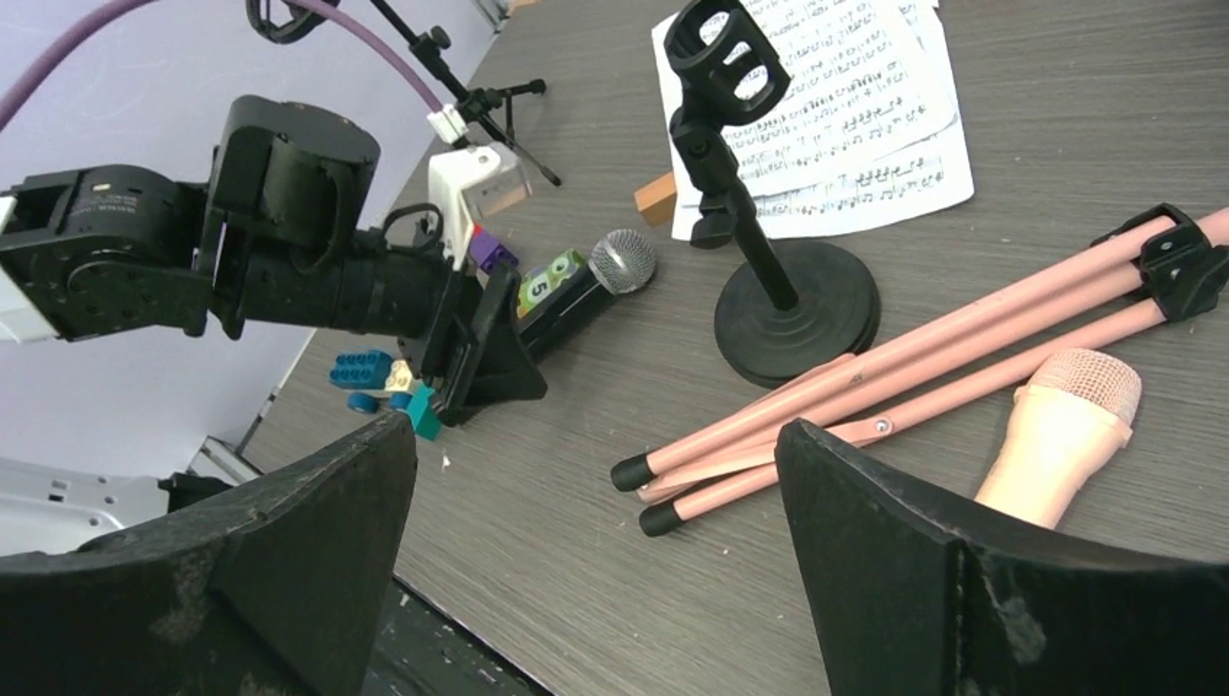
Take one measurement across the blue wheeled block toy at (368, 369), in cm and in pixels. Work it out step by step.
Physical size: about 5.3 cm
Edges: (334, 369), (390, 369)
Apparent size = 390 - 334 = 56 px
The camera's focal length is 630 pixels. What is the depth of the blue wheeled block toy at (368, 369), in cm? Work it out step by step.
Distance = focal length * physical size / apparent size = 630 * 5.3 / 56 = 59.6 cm
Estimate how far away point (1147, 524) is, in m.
0.293
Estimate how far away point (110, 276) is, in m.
0.284
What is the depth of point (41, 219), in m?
0.291
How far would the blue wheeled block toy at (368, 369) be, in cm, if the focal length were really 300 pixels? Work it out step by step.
Distance = focal length * physical size / apparent size = 300 * 5.3 / 56 = 28.4 cm
